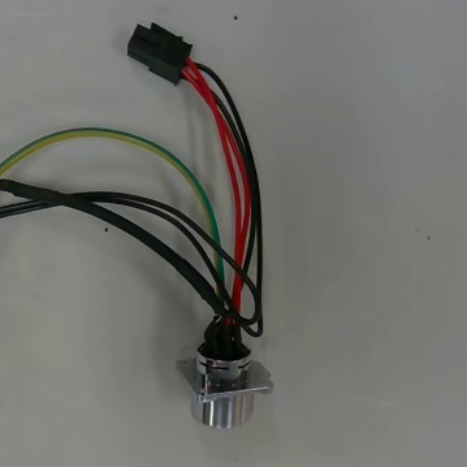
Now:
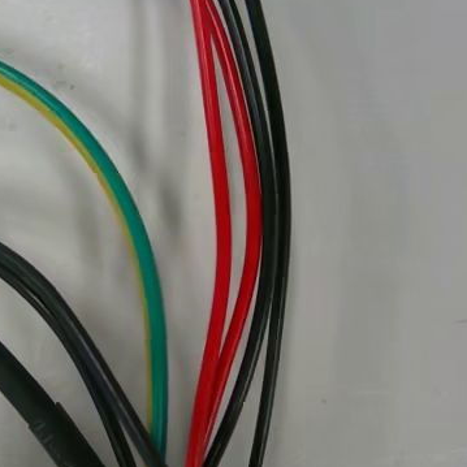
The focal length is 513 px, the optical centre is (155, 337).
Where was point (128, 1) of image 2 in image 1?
[186, 117]
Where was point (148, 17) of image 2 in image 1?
[195, 122]
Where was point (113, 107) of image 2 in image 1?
[183, 157]
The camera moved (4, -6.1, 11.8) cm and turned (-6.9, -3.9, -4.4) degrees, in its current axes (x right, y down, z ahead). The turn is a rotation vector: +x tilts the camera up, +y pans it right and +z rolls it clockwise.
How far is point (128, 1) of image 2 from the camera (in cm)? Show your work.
Same point in image 1: (186, 117)
Lens distortion: too large to triangulate
Estimated depth: about 8.3 cm
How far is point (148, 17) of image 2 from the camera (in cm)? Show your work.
Same point in image 1: (195, 122)
Lens distortion: too large to triangulate
Estimated depth: about 8.4 cm
